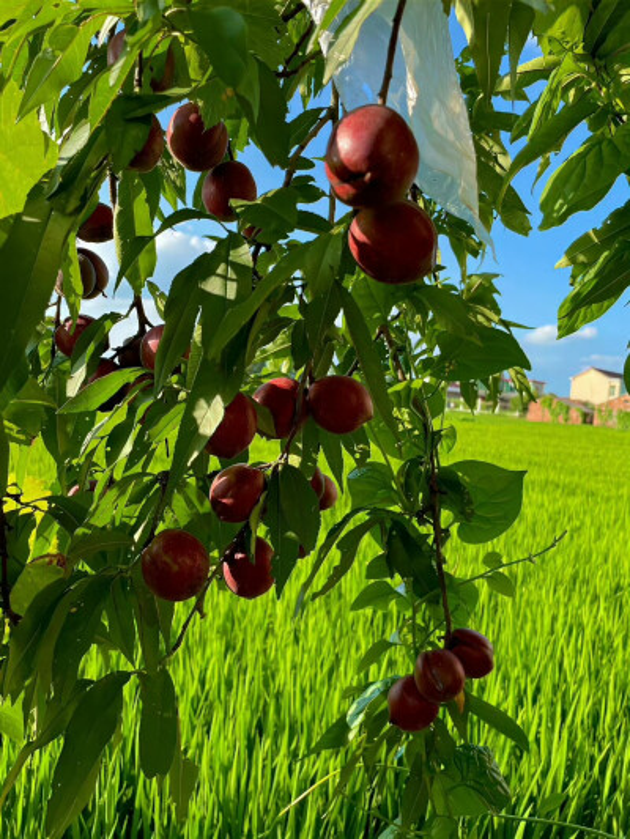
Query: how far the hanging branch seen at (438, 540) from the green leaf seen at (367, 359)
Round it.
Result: 0.37 m
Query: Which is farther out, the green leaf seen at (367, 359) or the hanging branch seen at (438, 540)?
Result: the hanging branch
